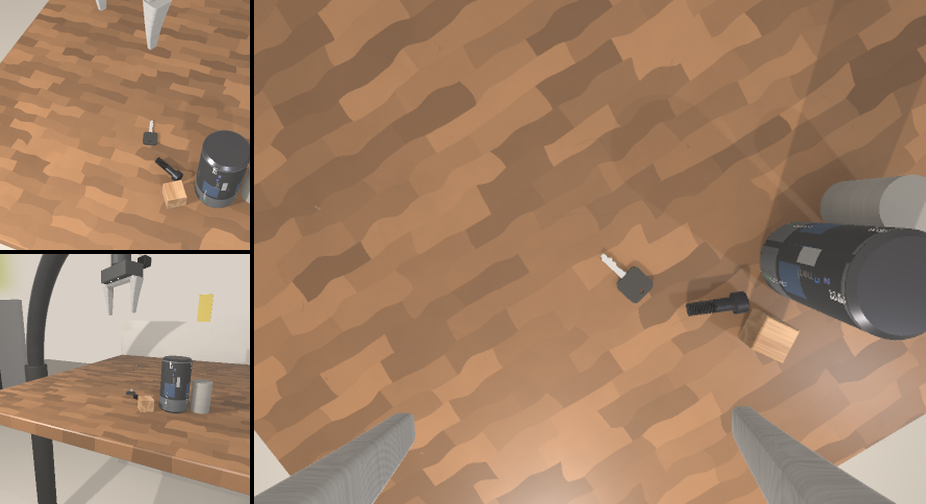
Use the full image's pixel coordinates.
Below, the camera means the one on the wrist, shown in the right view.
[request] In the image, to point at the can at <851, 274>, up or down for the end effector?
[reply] up
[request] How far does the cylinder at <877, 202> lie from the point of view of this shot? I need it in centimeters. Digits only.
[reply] 28.2
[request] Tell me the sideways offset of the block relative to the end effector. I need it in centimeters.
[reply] 14.8 right
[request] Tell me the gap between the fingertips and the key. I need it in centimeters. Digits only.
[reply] 22.1
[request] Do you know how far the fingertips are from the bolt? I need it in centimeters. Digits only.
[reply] 23.7
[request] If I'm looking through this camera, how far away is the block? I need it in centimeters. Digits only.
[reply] 33.0
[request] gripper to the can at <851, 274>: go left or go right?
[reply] right
